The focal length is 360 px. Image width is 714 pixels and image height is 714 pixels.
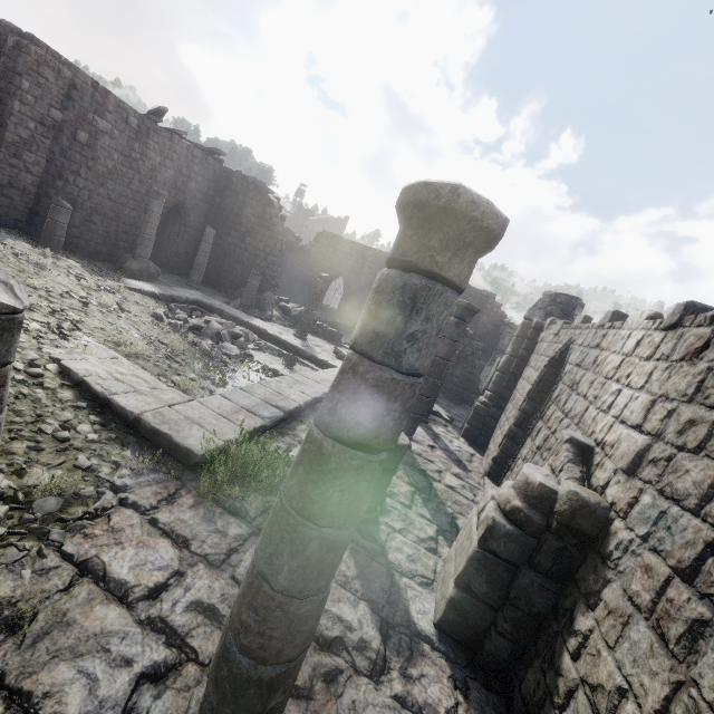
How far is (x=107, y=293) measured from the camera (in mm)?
10523

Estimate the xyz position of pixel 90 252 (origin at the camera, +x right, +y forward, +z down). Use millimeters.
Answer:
(-12379, 16609, -4853)

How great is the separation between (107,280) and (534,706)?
14202 millimetres

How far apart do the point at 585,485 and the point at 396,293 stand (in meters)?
3.70

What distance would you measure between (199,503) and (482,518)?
3685 millimetres

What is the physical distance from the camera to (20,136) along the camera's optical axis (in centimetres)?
1249

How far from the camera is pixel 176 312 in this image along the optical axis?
41.8ft

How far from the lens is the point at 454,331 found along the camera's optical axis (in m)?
8.52

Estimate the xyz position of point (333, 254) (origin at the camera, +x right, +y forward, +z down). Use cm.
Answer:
(-201, 2986, -854)

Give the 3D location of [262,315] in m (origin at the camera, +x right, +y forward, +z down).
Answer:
(-4.84, 18.34, -2.15)

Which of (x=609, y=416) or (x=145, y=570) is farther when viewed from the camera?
(x=609, y=416)

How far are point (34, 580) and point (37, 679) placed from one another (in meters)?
0.86

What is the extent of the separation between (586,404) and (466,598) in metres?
3.38

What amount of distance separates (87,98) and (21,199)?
4718mm

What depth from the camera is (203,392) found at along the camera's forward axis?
7.96 meters

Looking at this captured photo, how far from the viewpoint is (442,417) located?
12953 mm

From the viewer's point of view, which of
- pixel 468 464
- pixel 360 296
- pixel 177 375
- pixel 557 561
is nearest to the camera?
pixel 557 561

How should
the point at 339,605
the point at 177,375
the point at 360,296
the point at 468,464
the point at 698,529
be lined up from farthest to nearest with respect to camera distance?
the point at 360,296
the point at 468,464
the point at 177,375
the point at 339,605
the point at 698,529

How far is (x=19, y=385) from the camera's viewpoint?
201 inches

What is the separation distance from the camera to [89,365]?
20.3 feet

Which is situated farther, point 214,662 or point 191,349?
point 191,349

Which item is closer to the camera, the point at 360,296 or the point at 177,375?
the point at 177,375

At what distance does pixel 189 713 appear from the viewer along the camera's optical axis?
8.36 ft
